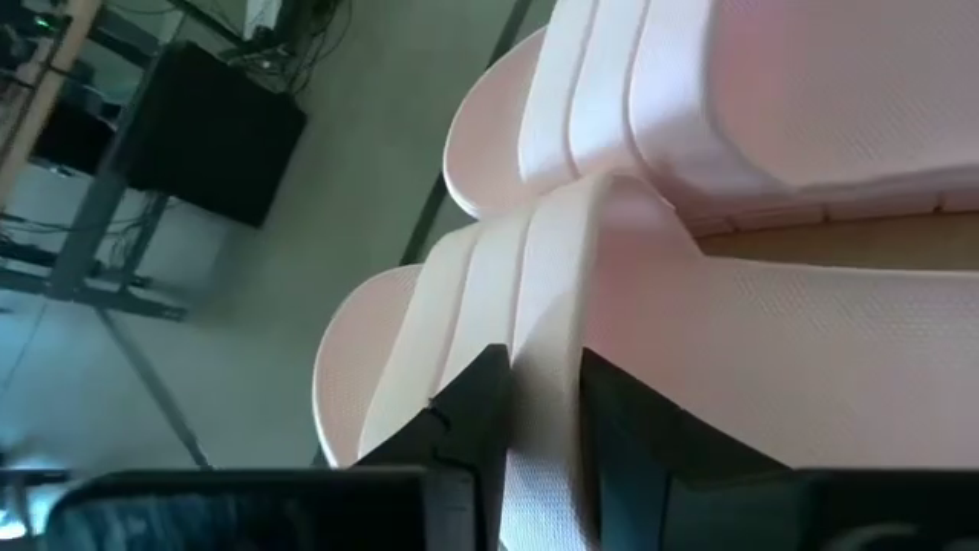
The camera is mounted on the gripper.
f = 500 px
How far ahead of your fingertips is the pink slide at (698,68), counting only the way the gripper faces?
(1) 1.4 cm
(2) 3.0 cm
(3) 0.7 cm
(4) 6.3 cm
(2)
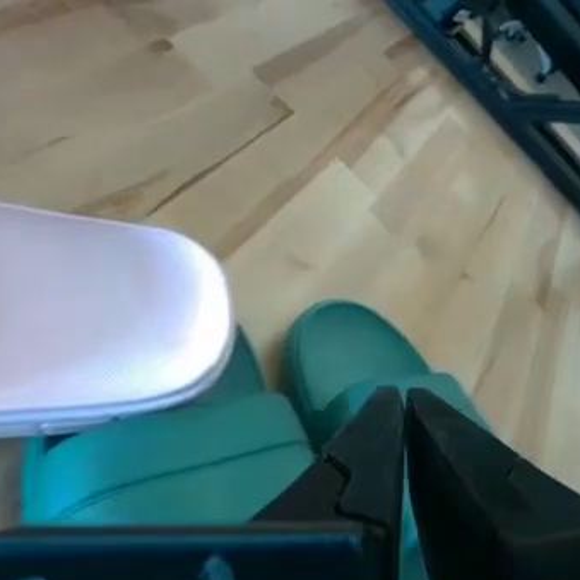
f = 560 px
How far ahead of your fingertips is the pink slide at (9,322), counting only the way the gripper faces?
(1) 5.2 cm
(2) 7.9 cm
(2)
